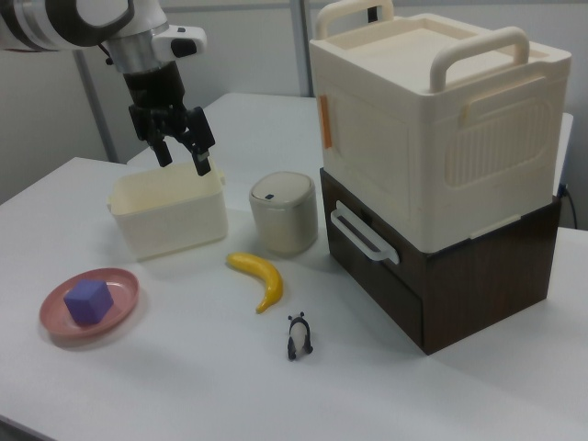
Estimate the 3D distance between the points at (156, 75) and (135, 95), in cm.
4.4
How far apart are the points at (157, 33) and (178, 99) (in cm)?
9.4
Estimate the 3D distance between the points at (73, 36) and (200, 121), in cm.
20.3
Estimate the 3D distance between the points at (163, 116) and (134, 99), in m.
0.047
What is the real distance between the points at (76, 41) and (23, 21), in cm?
6.7
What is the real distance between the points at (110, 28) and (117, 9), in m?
0.023
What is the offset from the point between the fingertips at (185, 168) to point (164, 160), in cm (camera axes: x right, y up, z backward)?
-3.6, 1.5, -2.1
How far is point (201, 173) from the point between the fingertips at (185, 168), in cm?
5.0
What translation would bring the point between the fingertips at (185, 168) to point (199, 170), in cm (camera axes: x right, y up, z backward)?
3.0, -0.7, 4.1
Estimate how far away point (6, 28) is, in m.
0.674
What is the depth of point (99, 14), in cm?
64.6
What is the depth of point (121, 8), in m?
0.668
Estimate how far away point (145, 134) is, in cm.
87.6
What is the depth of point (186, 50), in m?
0.747
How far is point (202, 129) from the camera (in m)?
0.787
